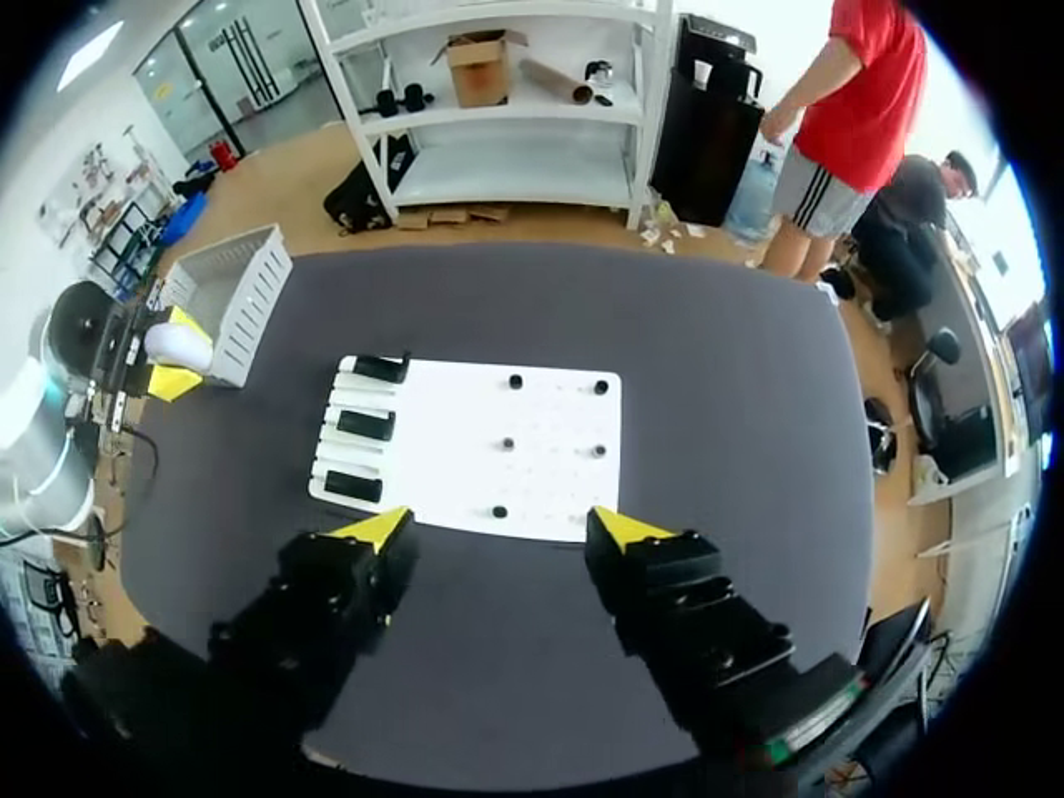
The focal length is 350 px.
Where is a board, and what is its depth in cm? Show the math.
Location: (547, 448)
Edge pixels: (460, 530), (472, 362)
Size in the image = sqrt((472 - 460)**2 + (530 - 362)**2) = 168 px
True size ~ 16.0 cm
Depth = focal length * true size / size in the image = 350 * 16.0 / 168 = 33.3 cm
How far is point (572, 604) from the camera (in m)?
0.258
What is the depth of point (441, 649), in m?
0.248
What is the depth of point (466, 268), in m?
0.407
